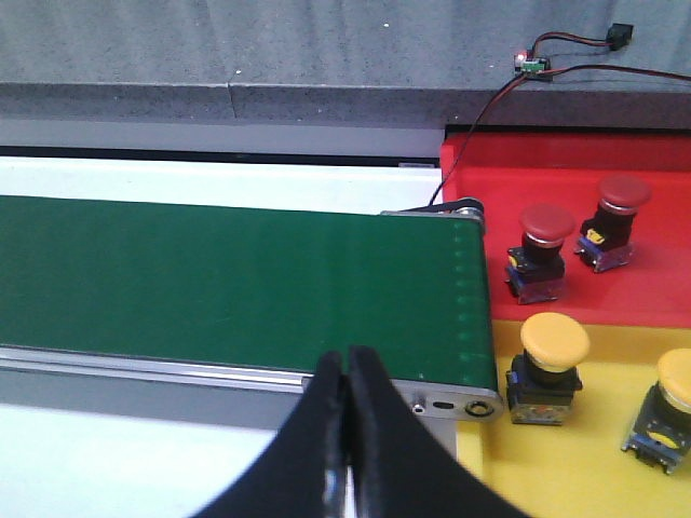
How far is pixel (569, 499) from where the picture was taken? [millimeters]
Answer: 318
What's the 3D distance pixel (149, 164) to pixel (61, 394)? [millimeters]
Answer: 313
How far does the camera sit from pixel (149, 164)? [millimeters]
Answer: 630
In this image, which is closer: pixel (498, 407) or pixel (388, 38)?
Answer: pixel (498, 407)
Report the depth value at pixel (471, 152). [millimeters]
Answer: 568
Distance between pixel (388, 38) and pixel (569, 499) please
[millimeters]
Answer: 498
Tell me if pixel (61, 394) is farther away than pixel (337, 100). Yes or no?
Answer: no
